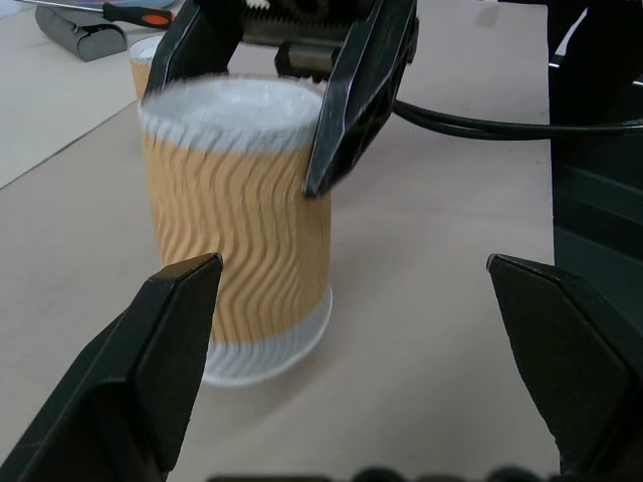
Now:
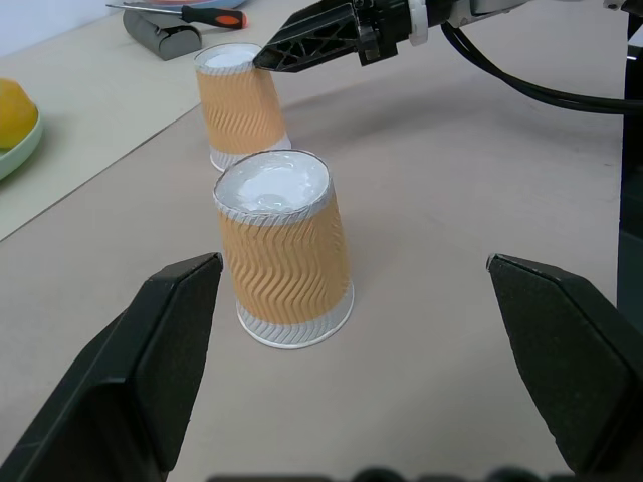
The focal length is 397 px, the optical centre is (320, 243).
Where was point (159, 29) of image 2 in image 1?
[77, 27]
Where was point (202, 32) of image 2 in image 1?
[127, 32]
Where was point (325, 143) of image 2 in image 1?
hidden
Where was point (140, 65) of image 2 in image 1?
[56, 66]
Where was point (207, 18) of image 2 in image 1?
[132, 17]
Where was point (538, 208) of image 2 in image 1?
[478, 207]
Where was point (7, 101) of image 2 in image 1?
out of view
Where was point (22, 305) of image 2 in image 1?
out of view
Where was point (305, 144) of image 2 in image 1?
hidden
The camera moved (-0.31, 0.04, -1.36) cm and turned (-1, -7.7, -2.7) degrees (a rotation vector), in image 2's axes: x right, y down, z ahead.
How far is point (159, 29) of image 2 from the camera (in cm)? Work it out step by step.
In image 1: (77, 27)
Lens distortion: small
Corrected for the turn = (77, 27) rotated by (1, 7.7, 2.7) degrees = (153, 23)
Shift in x = 153 - 159 = -6 px, too small to triangulate
Depth by eye: about 51.0 cm
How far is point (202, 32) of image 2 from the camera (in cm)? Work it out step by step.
In image 1: (127, 32)
Lens distortion: small
Corrected for the turn = (127, 32) rotated by (1, 7.7, 2.7) degrees = (197, 27)
Shift in x = 197 - 202 = -5 px, too small to triangulate
Depth by eye: about 59.2 cm
